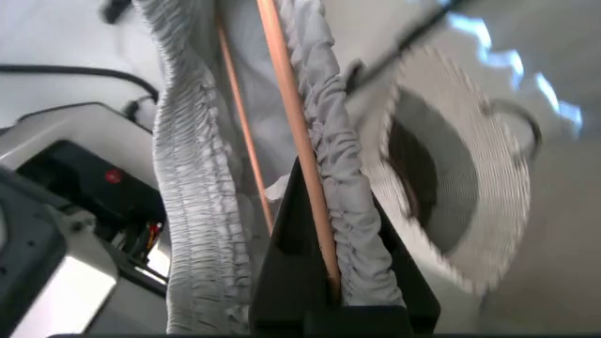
pixel (x=568, y=190) to pixel (x=88, y=140) straight line (mm) ... 1569
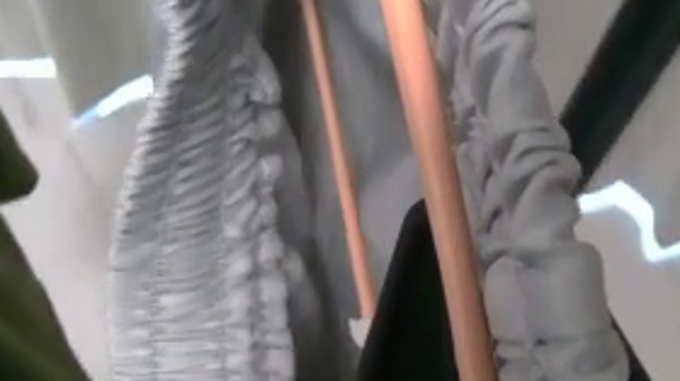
pixel (x=78, y=285) to pixel (x=642, y=309) straight line (mm) ... 916
